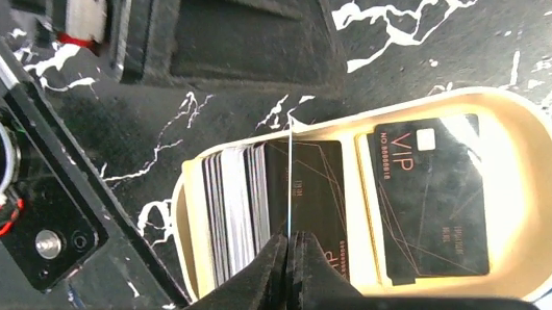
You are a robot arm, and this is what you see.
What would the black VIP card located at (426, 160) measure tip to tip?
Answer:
3.3 inches.
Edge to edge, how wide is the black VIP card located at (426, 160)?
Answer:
2.1 inches.
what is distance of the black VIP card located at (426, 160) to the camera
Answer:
8.3 inches.
